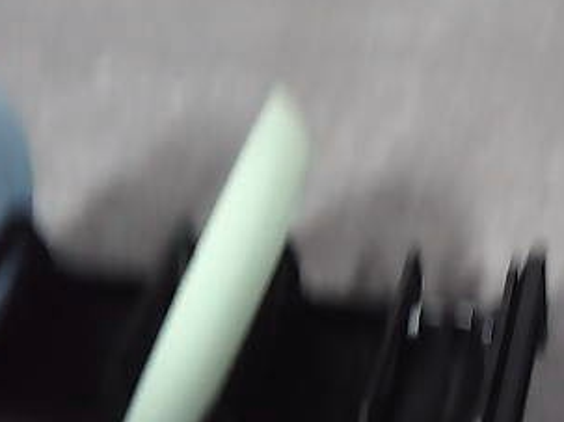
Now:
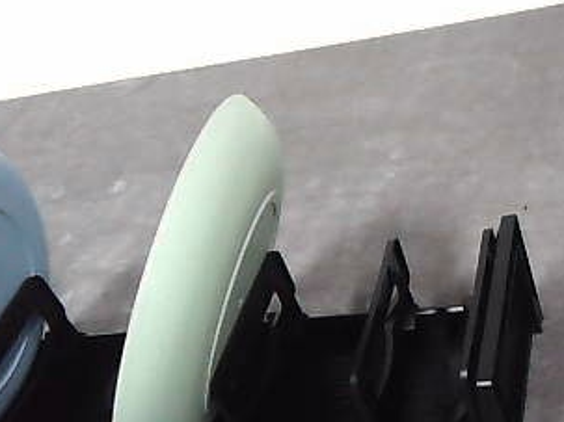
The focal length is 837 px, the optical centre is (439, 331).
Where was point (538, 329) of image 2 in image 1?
[543, 350]
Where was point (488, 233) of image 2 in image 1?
[514, 269]
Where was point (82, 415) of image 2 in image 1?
[62, 363]
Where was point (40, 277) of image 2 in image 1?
[22, 214]
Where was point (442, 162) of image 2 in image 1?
[461, 122]
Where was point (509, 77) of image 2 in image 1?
[542, 28]
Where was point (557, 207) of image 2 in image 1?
out of view
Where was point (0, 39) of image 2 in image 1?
out of view
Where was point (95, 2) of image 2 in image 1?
out of view
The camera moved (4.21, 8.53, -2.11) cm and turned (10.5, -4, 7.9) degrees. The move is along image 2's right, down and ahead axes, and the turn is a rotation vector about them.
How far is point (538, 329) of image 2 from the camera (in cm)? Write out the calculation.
Same point in image 1: (543, 350)
Lens distortion: small
Corrected for the turn = (543, 350) rotated by (-10.5, 4, -7.9) degrees = (618, 487)
Disparity in y = 487 − 329 = 158 px
Pixels from centre = 487 − 331 = 156 px
Depth = (focal length × move down − pixels from centre × move ahead) / disparity = (837 × 8.53 − 156 × (-2.11)) / 158 = (7139.61 − (-329.16)) / 158 = 7468.77 / 158 = 47.3 cm
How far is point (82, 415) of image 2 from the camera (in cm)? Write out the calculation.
Same point in image 1: (62, 363)
Lens distortion: small
Corrected for the turn = (62, 363) rotated by (-10.5, 4, -7.9) degrees = (139, 564)
Disparity in y = 564 − 415 = 149 px
Pixels from centre = 564 − 331 = 233 px
Depth = (focal length × move down − pixels from centre × move ahead) / disparity = (837 × 8.53 − 233 × (-2.11)) / 149 = (7139.61 − (-491.63)) / 149 = 7631.24 / 149 = 51.2 cm
